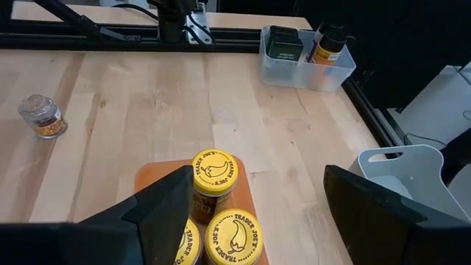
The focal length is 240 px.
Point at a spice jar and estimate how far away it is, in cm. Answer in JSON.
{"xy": [38, 110], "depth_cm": 31.6}
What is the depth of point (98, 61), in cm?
46.9
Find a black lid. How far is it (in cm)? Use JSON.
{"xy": [333, 41], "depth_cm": 43.1}
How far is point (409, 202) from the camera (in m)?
0.069
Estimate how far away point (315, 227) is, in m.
0.327
